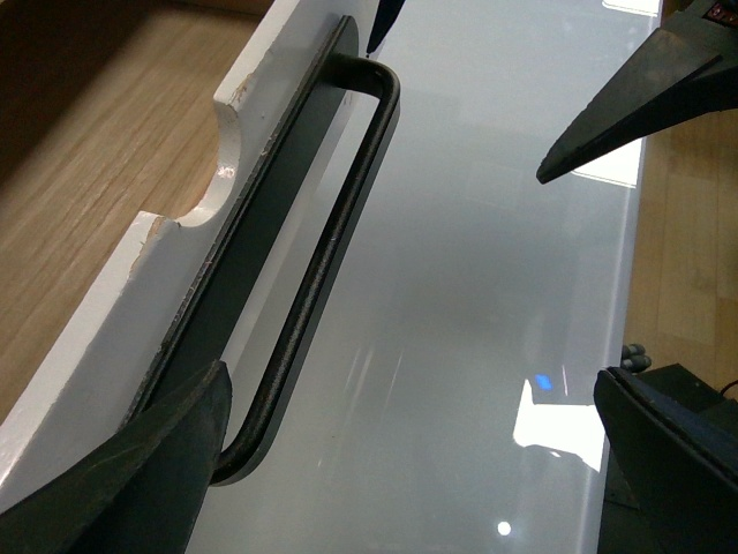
the handle located at 336,231 depth:
15 cm
nearest pick (the point at 182,166, the point at 298,75):
the point at 298,75
the point at 566,309 camera distance:
31 cm
the point at 65,90 z-depth:
25 cm
